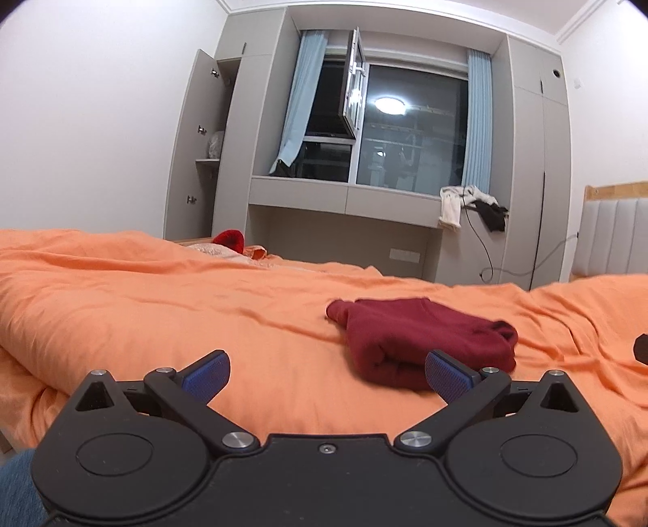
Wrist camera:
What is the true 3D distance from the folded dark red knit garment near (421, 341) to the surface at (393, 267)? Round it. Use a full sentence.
Between the folded dark red knit garment near (421, 341) and the surface at (393, 267), the distance is 2.2 metres.

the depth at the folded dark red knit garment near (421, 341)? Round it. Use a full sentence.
From the viewpoint of this photo, the folded dark red knit garment near (421, 341) is 0.3 metres away.

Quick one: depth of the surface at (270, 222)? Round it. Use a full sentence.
The surface at (270, 222) is at a depth of 2.5 metres.

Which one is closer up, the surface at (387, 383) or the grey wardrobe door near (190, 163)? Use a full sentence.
Comparing the surface at (387, 383) and the grey wardrobe door near (190, 163), the smaller distance from the camera belongs to the surface at (387, 383).

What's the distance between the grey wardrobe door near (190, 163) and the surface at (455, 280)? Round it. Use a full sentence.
The distance from the grey wardrobe door near (190, 163) to the surface at (455, 280) is 2.1 metres.

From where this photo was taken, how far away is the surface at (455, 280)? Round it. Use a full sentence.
The photo places the surface at (455, 280) at a depth of 1.9 metres.

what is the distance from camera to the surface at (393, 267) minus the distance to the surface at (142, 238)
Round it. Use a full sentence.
The extra depth of the surface at (393, 267) over the surface at (142, 238) is 1.8 metres.

